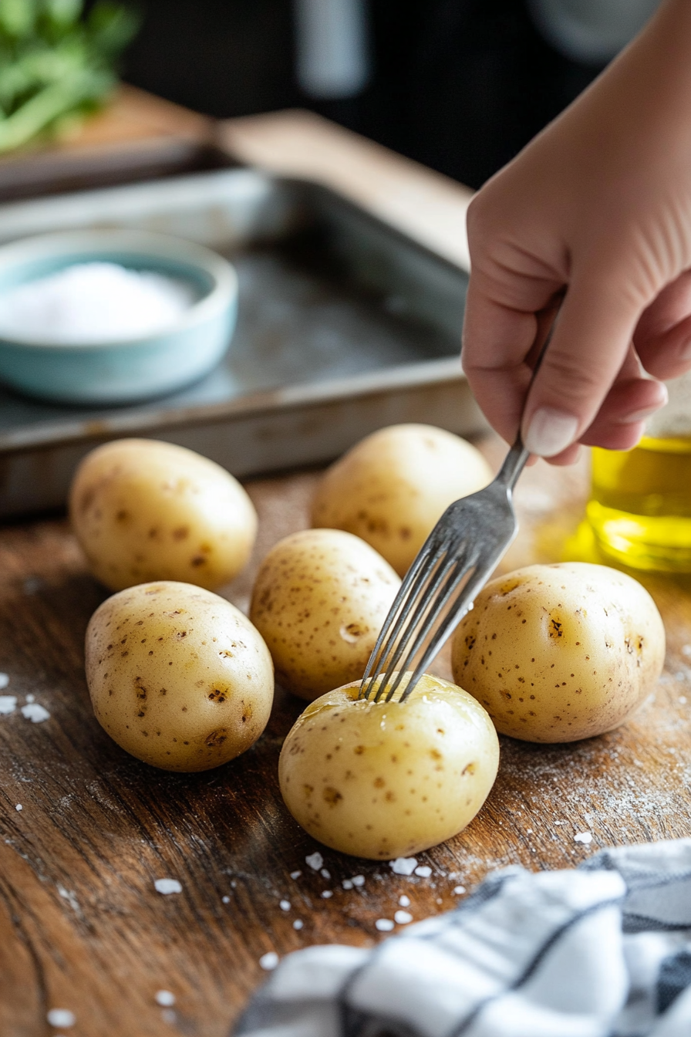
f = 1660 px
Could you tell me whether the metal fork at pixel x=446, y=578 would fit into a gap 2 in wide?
Yes.
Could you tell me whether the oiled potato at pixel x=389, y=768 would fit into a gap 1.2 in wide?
No.
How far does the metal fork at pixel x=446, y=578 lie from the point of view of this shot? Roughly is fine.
Depth: 20 in.
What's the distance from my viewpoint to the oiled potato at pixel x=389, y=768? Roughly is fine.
Somewhere near 19 in.
